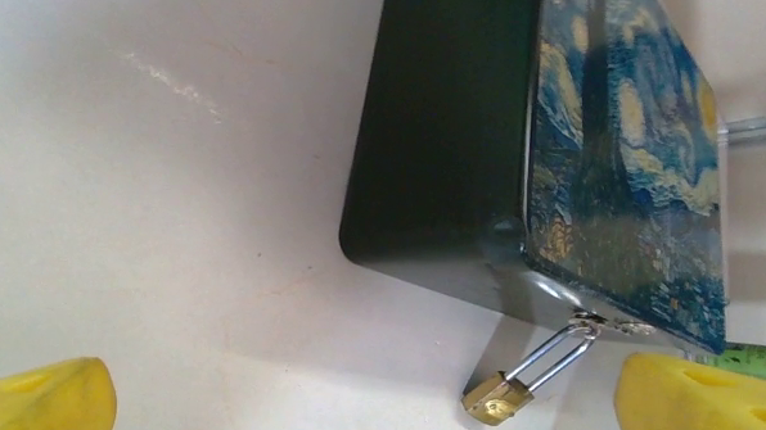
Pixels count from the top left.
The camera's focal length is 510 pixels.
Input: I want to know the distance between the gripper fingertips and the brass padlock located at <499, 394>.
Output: 18.0 centimeters
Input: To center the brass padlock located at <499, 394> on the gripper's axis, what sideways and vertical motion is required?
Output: 6.8 centimeters to the right, 12.3 centimeters down
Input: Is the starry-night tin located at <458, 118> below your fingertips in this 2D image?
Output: no
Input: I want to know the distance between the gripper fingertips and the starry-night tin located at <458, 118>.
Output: 11.4 centimeters
